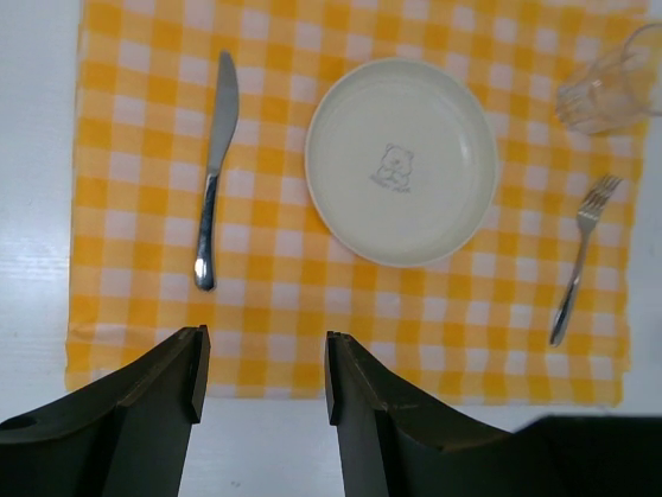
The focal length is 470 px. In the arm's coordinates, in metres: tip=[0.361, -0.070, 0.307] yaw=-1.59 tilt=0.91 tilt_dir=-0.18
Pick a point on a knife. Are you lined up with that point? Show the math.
Knife: at (214, 166)
Going straight down, the gripper lands at: (211, 308)
Error right in the picture ~ 0.000 m
Error up in the picture ~ 0.130 m
Picture right, in the arm's axes = (cos(yaw), sin(yaw)) = (cos(-1.59), sin(-1.59)) = (-0.019, -1.000)
Picture up, in the arm's axes = (-sin(yaw), cos(yaw)) = (1.000, -0.019)
Move = error right * picture right + error up * picture up = 0.000 * (-0.019, -1.000) + 0.130 * (1.000, -0.019) = (0.130, -0.002) m
Target = tip + move = (0.361, -0.070) + (0.130, -0.002) = (0.491, -0.072) m
Distance to move = sqrt(0.130**2 + (-0.002)**2) = 0.130 m
Lined up (within 0.02 m)? 0.130 >= 0.02, so no
